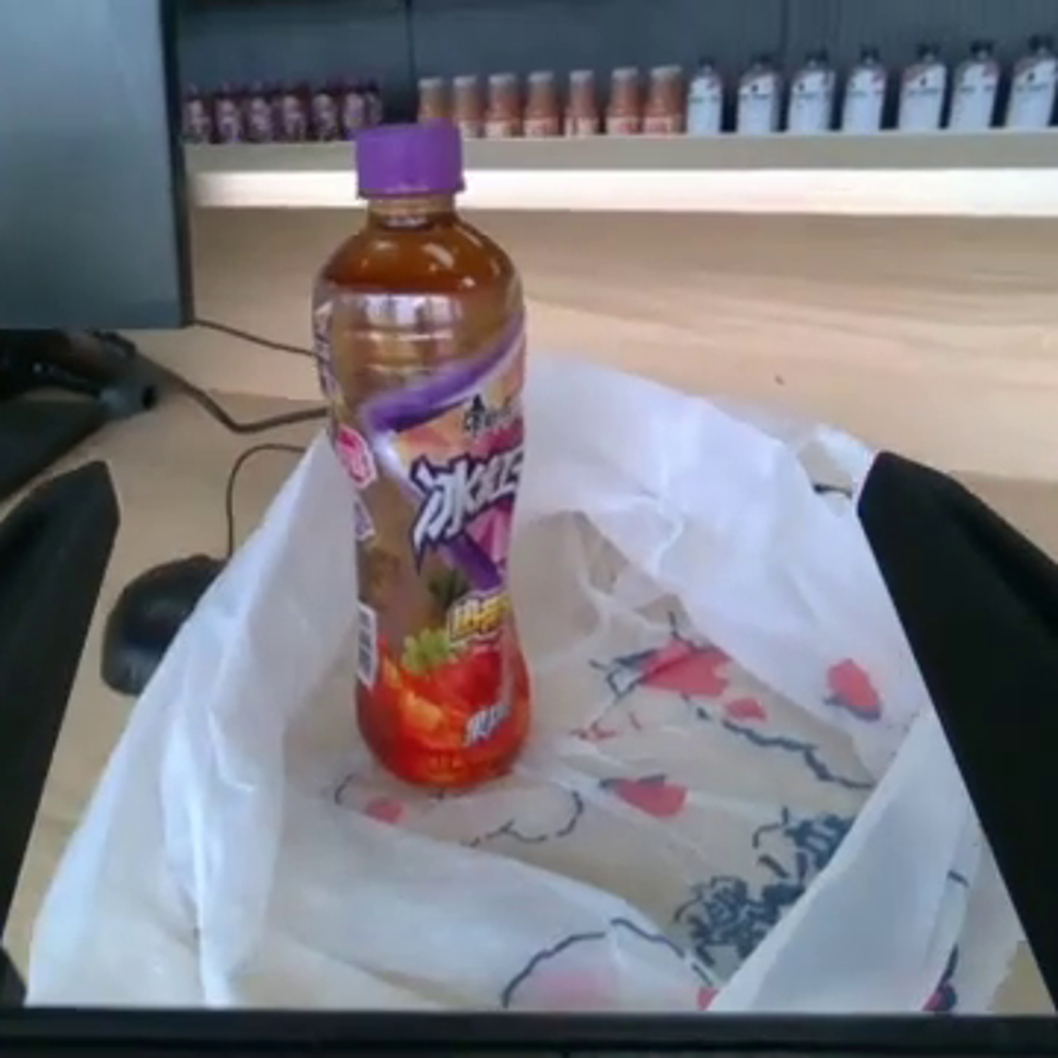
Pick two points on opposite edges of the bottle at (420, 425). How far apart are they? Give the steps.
Real size ≈ 21.6 cm
Endpoints: (415, 124), (426, 783)
Size in pixels = sqrt((426 - 415)^2 + (783 - 124)^2) = 659 px
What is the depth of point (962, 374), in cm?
52.0
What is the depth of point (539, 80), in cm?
179.2
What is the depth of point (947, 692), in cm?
10.3
